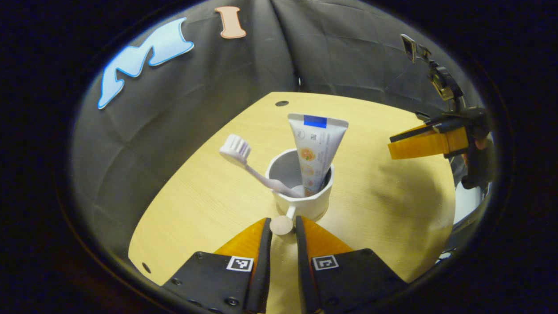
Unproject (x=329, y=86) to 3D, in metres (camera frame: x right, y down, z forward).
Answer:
(0.294, -0.472, 0.692)

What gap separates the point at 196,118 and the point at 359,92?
817 mm

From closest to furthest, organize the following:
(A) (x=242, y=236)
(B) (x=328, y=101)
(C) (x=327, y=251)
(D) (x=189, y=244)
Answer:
(C) (x=327, y=251) → (A) (x=242, y=236) → (D) (x=189, y=244) → (B) (x=328, y=101)

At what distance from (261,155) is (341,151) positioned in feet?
0.743

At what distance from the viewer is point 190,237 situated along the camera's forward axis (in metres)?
0.256

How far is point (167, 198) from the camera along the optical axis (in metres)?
0.347

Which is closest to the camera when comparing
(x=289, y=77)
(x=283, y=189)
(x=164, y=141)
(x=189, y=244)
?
(x=283, y=189)

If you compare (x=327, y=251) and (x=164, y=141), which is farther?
(x=164, y=141)

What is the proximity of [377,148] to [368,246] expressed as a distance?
303 millimetres

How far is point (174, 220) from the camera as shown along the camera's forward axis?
11.41 inches

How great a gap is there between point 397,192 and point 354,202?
12.9 cm

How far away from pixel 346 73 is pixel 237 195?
2.736 feet

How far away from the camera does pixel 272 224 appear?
0.394 feet

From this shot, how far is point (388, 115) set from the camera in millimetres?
414

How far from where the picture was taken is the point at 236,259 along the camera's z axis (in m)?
0.062

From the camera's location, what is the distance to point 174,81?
0.943ft

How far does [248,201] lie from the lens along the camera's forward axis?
315 millimetres

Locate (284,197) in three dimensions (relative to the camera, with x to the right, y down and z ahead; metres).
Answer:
(0.007, 0.055, 0.163)

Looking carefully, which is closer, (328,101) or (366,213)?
(366,213)

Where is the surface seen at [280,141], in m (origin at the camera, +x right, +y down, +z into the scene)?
(0.005, -0.054, 0.428)

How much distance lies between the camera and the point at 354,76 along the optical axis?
1.869 ft

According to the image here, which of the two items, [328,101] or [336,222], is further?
[328,101]

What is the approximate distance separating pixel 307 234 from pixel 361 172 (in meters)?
0.279
